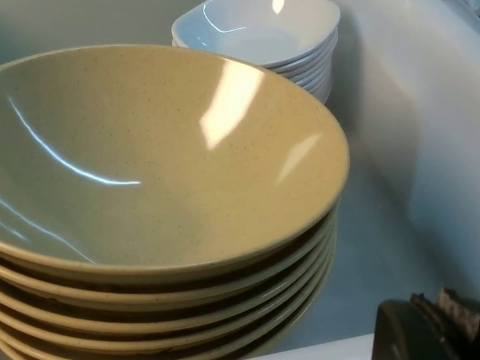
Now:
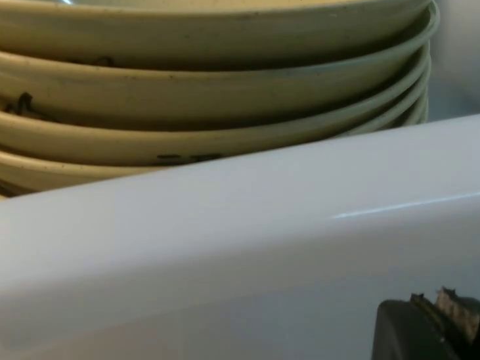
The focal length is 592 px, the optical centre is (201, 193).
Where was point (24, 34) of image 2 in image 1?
[57, 272]
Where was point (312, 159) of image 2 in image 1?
out of view
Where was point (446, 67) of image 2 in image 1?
[364, 144]
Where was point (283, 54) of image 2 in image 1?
[227, 276]
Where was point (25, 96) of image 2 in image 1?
[53, 299]
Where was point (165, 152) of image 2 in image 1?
[150, 333]
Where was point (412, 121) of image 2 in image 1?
[316, 280]
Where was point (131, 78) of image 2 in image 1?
[129, 299]
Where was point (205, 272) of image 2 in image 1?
out of view
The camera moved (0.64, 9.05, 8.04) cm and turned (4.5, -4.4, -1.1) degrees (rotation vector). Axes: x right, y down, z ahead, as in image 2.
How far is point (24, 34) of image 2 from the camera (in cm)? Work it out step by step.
Same point in image 1: (57, 272)
Lens distortion: small
With the camera's turn undone = (57, 272) rotated by (-4.5, 4.4, 1.1) degrees = (101, 316)
Parallax in y = 316 - 34 = 282 px
Pixels from centre = 316 - 193 = 123 px
Depth = (focal length * move down - pixels from centre * move ahead) / parallax = (592 * 9.05 - 123 * 8.04) / 282 = (5357.6 - 988.92) / 282 = 4368.68 / 282 = 15.5 cm
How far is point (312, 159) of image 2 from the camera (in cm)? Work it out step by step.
Same point in image 1: out of view, so can't triangulate
Depth ~ 12.5 cm
